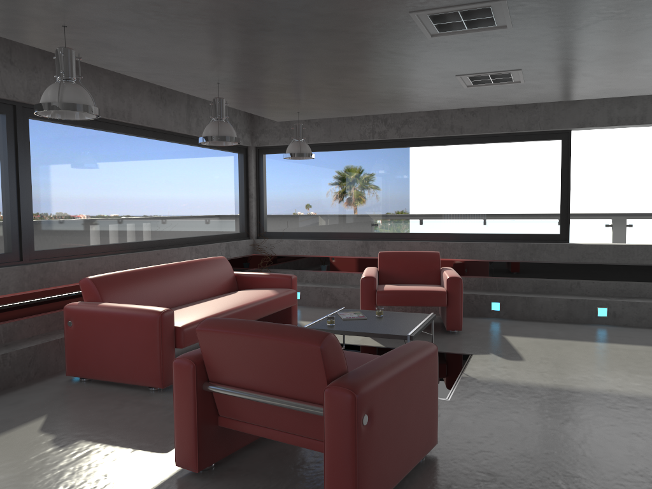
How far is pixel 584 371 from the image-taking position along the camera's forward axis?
4999mm

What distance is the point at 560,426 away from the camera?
3754 millimetres

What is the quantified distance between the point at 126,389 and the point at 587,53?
453cm

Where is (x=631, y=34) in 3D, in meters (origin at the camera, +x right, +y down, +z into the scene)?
(2.11, -1.45, 3.89)

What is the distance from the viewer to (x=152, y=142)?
7.02 m

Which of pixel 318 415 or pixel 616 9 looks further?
pixel 616 9

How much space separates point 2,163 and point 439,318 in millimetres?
5265

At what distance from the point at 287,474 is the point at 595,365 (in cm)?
339

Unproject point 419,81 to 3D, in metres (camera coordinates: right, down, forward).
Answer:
(0.88, -1.53, 5.30)

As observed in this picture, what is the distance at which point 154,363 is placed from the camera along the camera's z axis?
4.49 meters

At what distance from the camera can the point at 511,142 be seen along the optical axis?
7768 millimetres

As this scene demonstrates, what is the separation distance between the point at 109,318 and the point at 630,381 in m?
4.35

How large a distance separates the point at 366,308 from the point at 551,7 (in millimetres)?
3999

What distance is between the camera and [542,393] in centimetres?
443

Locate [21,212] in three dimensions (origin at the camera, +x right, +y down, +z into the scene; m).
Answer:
(-2.81, -0.30, 5.21)

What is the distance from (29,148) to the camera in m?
5.31

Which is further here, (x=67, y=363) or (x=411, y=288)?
(x=411, y=288)

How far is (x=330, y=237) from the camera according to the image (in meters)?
8.80

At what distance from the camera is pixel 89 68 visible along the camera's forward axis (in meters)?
5.85

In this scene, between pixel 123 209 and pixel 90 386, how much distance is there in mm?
2478

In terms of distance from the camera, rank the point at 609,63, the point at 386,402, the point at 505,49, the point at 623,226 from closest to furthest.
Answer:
1. the point at 386,402
2. the point at 505,49
3. the point at 609,63
4. the point at 623,226

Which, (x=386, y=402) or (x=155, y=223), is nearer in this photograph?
(x=386, y=402)

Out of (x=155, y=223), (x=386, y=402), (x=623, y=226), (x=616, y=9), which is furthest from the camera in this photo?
(x=623, y=226)
